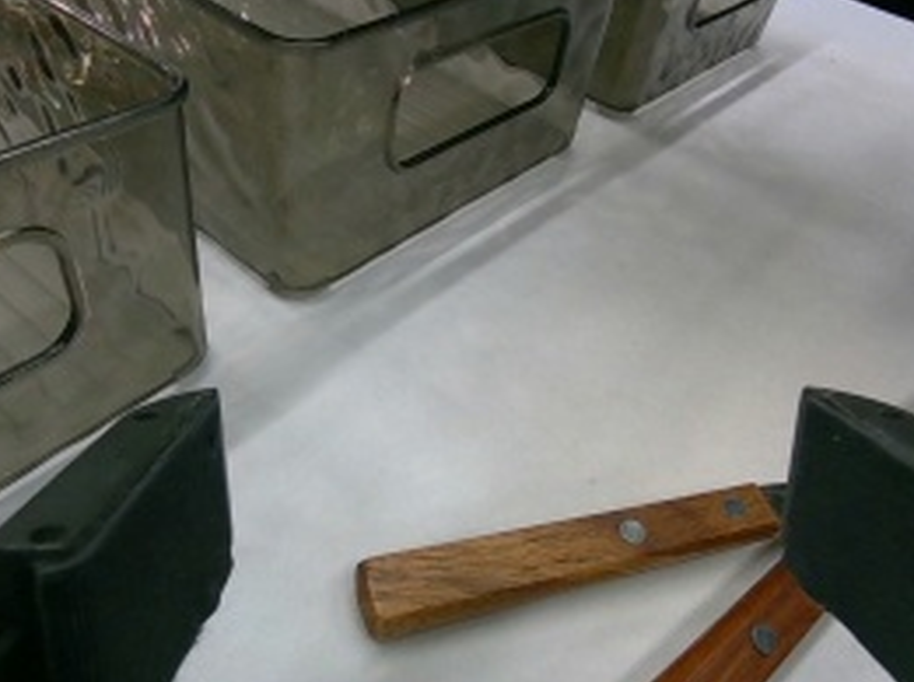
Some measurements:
camera depth of the wooden handle at <435, 585> (cm): 15.7
